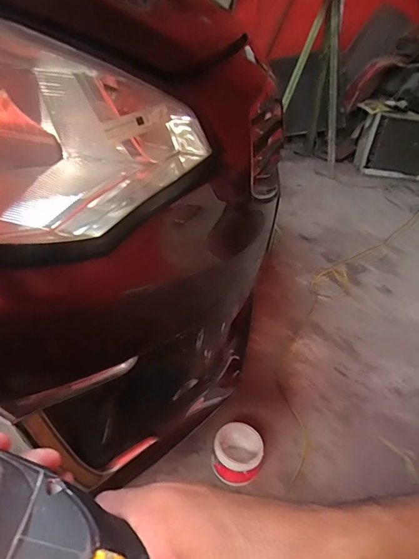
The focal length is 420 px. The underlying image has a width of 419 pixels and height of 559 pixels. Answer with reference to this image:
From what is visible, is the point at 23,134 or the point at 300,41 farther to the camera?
the point at 300,41

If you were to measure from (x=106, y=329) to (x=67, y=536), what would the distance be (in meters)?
0.505

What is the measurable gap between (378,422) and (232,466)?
44.1cm

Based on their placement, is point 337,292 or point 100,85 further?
point 337,292

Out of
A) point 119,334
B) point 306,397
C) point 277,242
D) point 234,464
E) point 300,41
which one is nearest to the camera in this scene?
point 119,334

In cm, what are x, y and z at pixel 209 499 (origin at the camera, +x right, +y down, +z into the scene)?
(0.0, 12.8, 24.4)

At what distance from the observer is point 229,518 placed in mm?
233

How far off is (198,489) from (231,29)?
1280mm

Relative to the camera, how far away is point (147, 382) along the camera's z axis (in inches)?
29.61

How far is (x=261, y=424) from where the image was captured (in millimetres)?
1012

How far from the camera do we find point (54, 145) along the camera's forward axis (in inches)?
18.57

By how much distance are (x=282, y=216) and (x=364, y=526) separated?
196.2cm

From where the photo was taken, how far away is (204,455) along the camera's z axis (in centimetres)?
95.3

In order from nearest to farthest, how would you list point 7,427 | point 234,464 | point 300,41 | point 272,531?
point 272,531 → point 7,427 → point 234,464 → point 300,41

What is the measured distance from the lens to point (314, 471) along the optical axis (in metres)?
0.960

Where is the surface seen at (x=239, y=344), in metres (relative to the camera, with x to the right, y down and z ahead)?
(0.065, 0.141, 0.907)

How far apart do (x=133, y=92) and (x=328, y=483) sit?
0.887m

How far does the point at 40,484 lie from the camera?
0.223 meters

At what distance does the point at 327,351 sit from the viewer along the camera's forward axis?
129.7 cm

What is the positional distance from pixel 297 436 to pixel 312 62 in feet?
7.417

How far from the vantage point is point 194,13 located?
125.8 centimetres

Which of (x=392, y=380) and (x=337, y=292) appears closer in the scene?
(x=392, y=380)

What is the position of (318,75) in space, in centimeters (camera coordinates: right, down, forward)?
(67.1, -125.5, 258.3)
